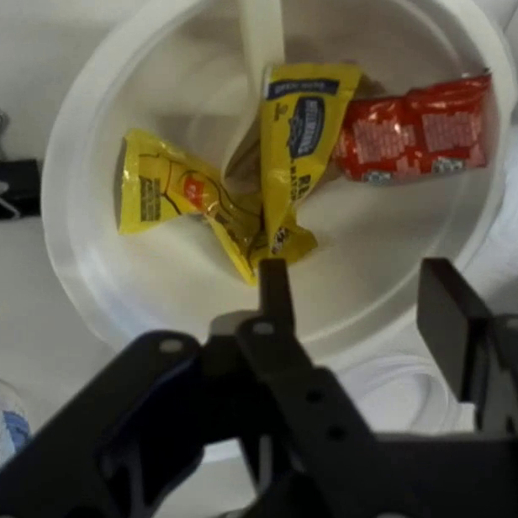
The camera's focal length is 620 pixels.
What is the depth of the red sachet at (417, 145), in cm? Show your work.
Real size ≈ 3.0 cm
Edge pixels: (407, 92), (423, 176)
Size in pixels = √((423 - 407)² + (176 - 92)²) = 86 px
Distance from the camera = focal length · real size / size in pixels = 620 · 3.0 / 86 = 21.6 cm
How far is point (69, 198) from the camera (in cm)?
16.7
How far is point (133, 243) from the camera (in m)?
0.212
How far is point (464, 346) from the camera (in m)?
0.136
